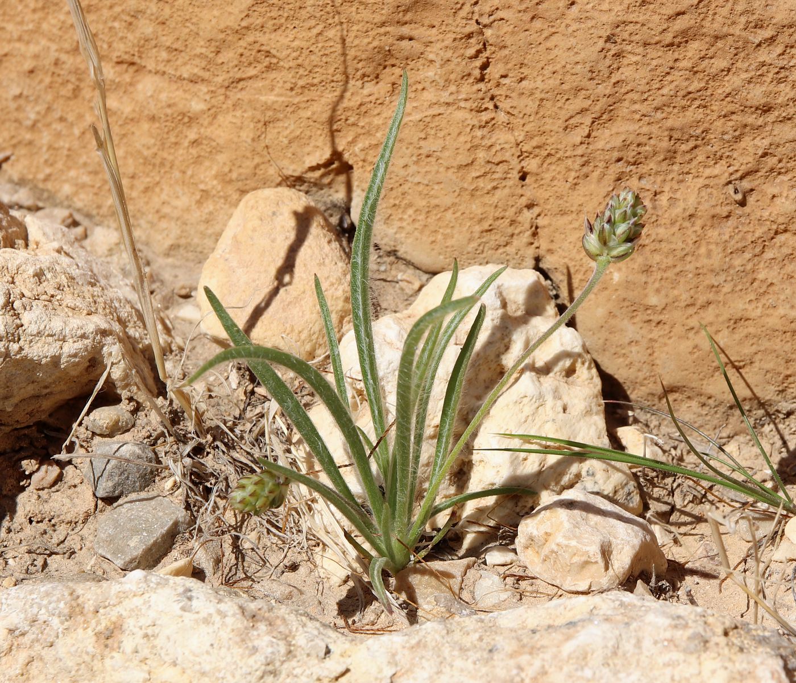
Prompt: From the camera's viewpoint, is the plantago ovata plant closer in than the point at column 788, row 296?
Response: yes

Prompt: Can you tell how far the white limestone rock at column 278, row 272 is from the camera? (Unit: centimeters) A rough figure will do. Spell it out.
Response: twenty-two centimetres

Prompt: What's the range from the camera to the gray pebble at column 139, row 531? (Unit: centimeters) A rough figure will do. Spell it out.
Response: nineteen centimetres

Prompt: Camera distance of the pale rock at column 517, row 410? (Unit: centimeters) A rough figure will do. Spell it out.
Response: twenty centimetres

Prompt: What's the camera's distance to the point at column 213, row 133? (Unit: centimeters) A rough figure will do. Spell it out.
Response: twenty-three centimetres

Prompt: Identify the one closer to the camera: the point at column 136, row 73 or the point at column 0, row 565.
Response: the point at column 0, row 565

Prompt: what depth is the small stone fragment at column 587, row 543 at
(Unit: centimeters) A rough figure will do. Spell it out.
Response: eighteen centimetres

